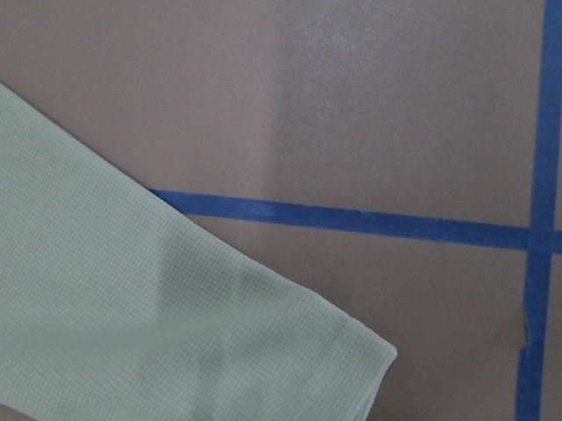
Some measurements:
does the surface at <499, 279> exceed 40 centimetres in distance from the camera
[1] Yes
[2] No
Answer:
2
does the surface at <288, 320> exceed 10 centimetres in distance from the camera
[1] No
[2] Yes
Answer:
2
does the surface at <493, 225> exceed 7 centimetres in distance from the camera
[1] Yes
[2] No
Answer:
1
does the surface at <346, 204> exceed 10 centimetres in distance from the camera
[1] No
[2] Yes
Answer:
2
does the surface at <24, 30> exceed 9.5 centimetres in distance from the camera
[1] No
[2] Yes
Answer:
2
